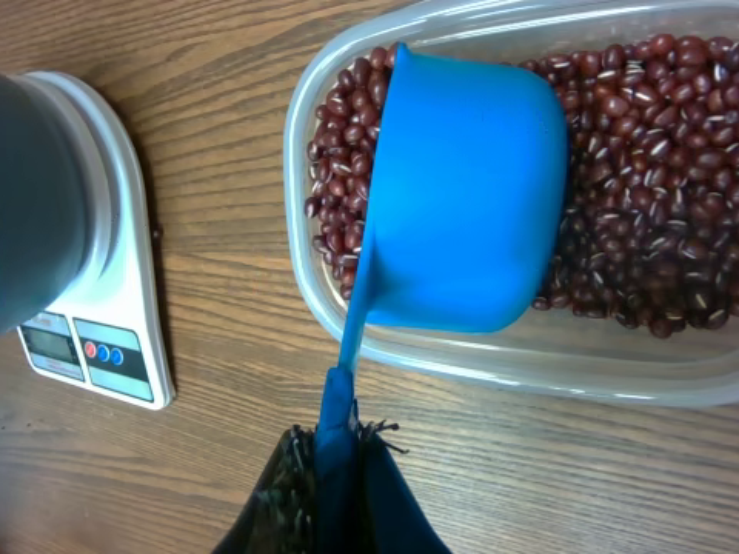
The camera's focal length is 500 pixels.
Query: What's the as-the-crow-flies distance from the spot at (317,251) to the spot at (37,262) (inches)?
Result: 6.4 inches.
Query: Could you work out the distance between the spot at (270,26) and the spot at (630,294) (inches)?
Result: 8.1 inches.
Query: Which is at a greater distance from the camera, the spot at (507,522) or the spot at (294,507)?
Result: The spot at (507,522).
